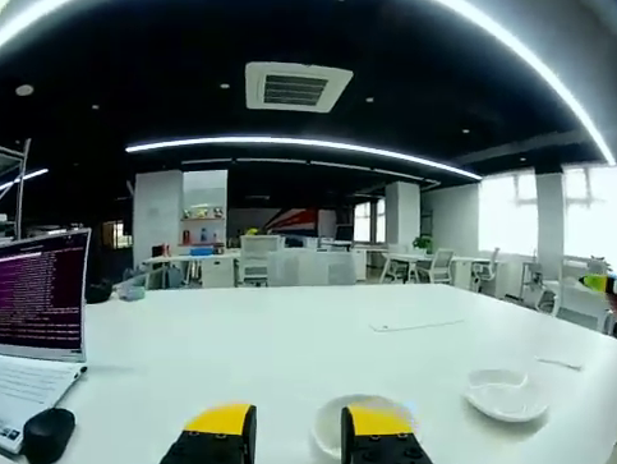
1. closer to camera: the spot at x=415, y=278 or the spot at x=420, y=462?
The spot at x=420, y=462 sits closer.
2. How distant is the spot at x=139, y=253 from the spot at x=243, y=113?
That's roughly 3.64 m.
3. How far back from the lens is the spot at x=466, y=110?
2.68 m.
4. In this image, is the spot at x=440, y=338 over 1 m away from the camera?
No
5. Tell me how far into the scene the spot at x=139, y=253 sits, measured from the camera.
It's about 4.78 m away.
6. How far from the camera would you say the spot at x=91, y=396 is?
It's roughly 0.24 m from the lens.
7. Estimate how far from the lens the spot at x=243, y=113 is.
Its depth is about 3.14 m.
